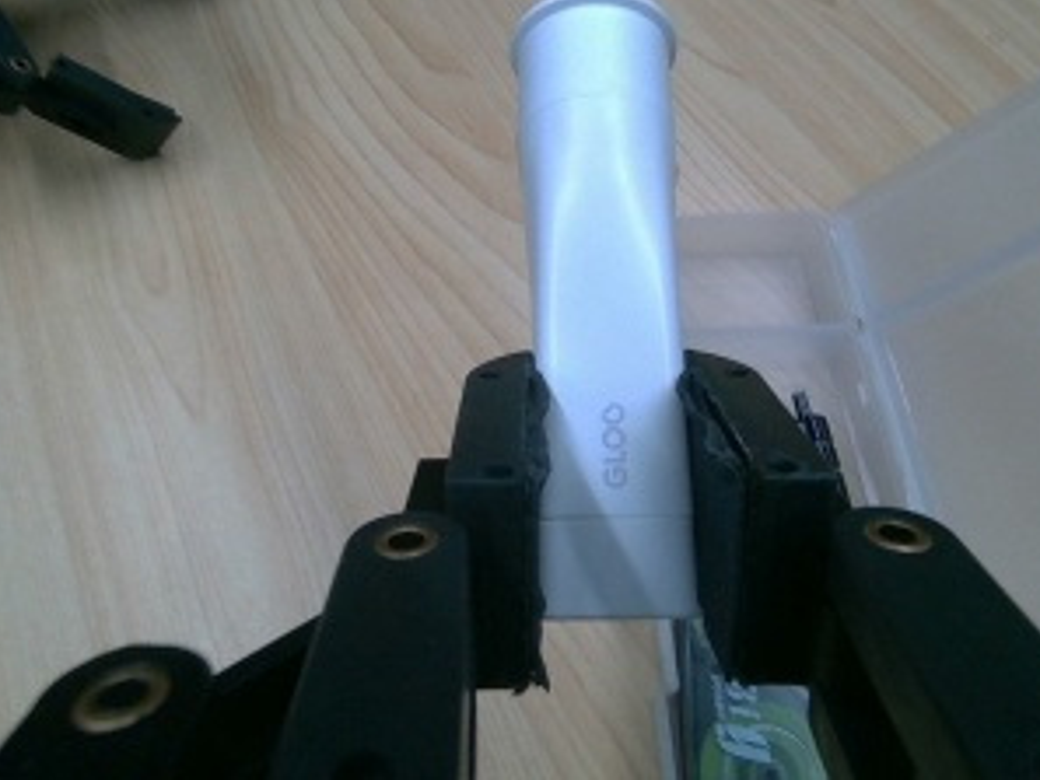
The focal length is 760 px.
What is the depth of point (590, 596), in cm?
9.0
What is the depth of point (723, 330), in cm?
24.2
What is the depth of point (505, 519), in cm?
7.4
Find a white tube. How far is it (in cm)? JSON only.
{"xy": [593, 36], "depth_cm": 12.3}
